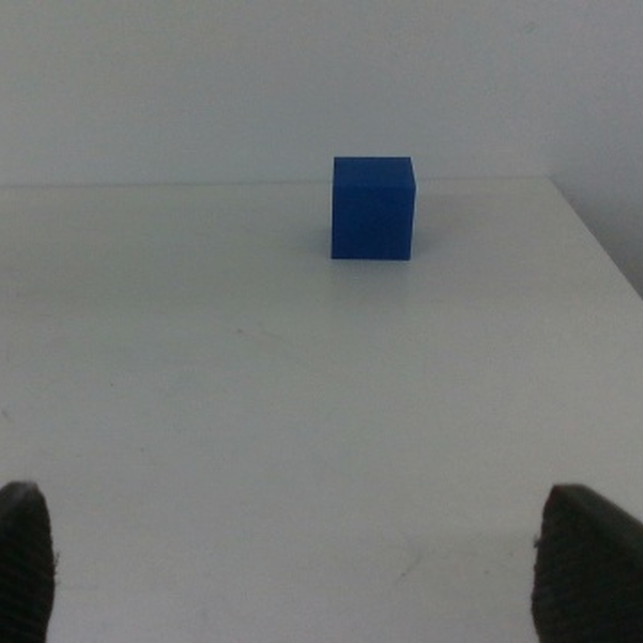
- By how much should the gripper move forward to bring its tips level with the blue cube seen at (374, 208) (cm)? A rough figure will do. Spell it out.
- Thirty-nine centimetres.
- Say whether the blue cube seen at (374, 208) is left of the gripper. Yes or no?
- No.
